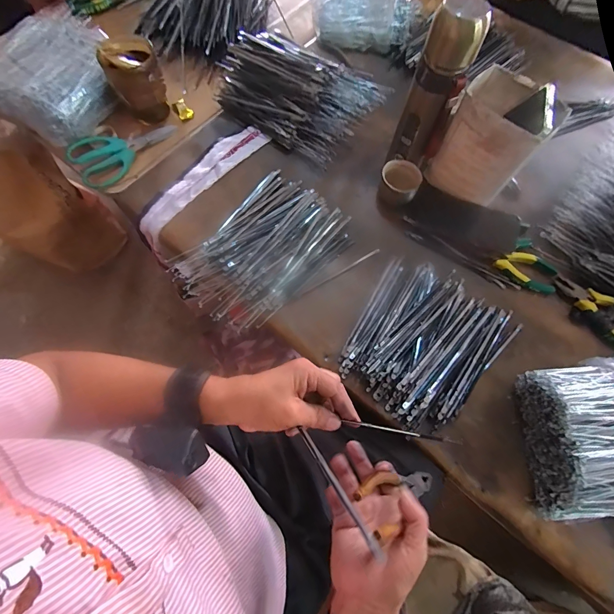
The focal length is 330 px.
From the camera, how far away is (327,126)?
1.916 ft

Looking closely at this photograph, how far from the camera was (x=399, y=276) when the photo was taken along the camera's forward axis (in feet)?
1.678

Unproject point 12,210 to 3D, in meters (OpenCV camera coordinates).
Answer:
(-0.802, -0.264, 0.903)

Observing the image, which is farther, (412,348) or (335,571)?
(412,348)

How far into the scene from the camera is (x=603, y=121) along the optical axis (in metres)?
0.654

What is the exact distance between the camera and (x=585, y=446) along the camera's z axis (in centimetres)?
36.6

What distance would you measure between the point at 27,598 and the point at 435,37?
0.592 m

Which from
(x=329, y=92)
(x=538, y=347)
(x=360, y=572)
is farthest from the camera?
(x=329, y=92)

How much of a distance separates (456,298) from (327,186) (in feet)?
0.941

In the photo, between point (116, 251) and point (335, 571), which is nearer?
point (335, 571)

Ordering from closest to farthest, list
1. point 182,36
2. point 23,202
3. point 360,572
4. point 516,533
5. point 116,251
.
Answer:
point 360,572 < point 516,533 < point 182,36 < point 23,202 < point 116,251

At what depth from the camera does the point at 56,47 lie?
22.48 inches

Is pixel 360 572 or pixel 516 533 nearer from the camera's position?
pixel 360 572

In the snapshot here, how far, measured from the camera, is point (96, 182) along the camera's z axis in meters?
0.568

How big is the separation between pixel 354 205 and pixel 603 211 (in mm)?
375

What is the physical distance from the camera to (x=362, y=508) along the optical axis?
1.150 ft

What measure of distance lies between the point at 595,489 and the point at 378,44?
821mm

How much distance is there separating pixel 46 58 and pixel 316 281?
599 mm

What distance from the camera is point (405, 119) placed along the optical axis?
1.631 ft

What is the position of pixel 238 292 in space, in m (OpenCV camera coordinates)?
(-0.100, -0.022, 0.487)

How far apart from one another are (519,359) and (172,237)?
57.1 cm

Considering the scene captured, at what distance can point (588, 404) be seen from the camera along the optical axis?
38.2cm

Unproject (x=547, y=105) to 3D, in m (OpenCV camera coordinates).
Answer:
(0.309, -0.259, 0.425)
